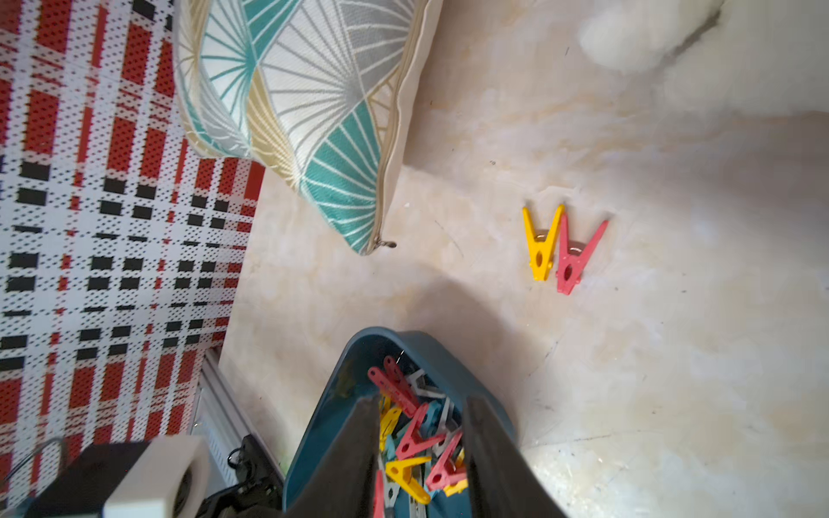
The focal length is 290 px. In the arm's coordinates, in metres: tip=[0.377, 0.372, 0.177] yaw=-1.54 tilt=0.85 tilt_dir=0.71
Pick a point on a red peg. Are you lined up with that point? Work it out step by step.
Red peg: at (444, 475)
Spot straight below the gripper: (543, 357)
Offset right in the image ≈ -0.075 m
Offset up in the image ≈ -0.091 m
Image right, in the arm's axes = (cos(yaw), sin(yaw)) = (cos(-1.54), sin(-1.54)) = (0.031, -1.000)
Image up, in the arm's axes = (-sin(yaw), cos(yaw)) = (1.000, 0.031)
Move = offset right × image right + offset up × image up = -0.075 × (0.031, -1.000) + (-0.091) × (1.000, 0.031) = (-0.093, 0.072) m
New position = tip + move = (0.377, 0.372) + (-0.093, 0.072) = (0.284, 0.444) m
Distance to move = √((-0.093)² + 0.072²) = 0.118 m
Lined up (within 0.02 m)? 0.118 ≥ 0.02, so no
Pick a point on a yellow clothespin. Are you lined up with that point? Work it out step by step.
Yellow clothespin: at (542, 249)
Spot straight below the gripper: (543, 357)
Offset right in the image ≈ 0.007 m
Offset up in the image ≈ 0.076 m
Image right, in the arm's axes = (cos(yaw), sin(yaw)) = (cos(-1.54), sin(-1.54)) = (0.031, -1.000)
Image up, in the arm's axes = (-sin(yaw), cos(yaw)) = (1.000, 0.031)
Move = offset right × image right + offset up × image up = 0.007 × (0.031, -1.000) + 0.076 × (1.000, 0.031) = (0.076, -0.005) m
New position = tip + move = (0.377, 0.372) + (0.076, -0.005) = (0.453, 0.367) m
Distance to move = √(0.076² + (-0.005)²) = 0.076 m
Lined up (within 0.02 m)? 0.076 ≥ 0.02, so no
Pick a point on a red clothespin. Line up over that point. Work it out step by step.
Red clothespin: at (571, 261)
Spot straight below the gripper: (543, 357)
Offset right in the image ≈ 0.026 m
Offset up in the image ≈ 0.065 m
Image right, in the arm's axes = (cos(yaw), sin(yaw)) = (cos(-1.54), sin(-1.54)) = (0.031, -1.000)
Image up, in the arm's axes = (-sin(yaw), cos(yaw)) = (1.000, 0.031)
Move = offset right × image right + offset up × image up = 0.026 × (0.031, -1.000) + 0.065 × (1.000, 0.031) = (0.066, -0.024) m
New position = tip + move = (0.377, 0.372) + (0.066, -0.024) = (0.443, 0.348) m
Distance to move = √(0.066² + (-0.024)²) = 0.070 m
Lined up to begin with (within 0.02 m)? 0.070 ≥ 0.02, so no
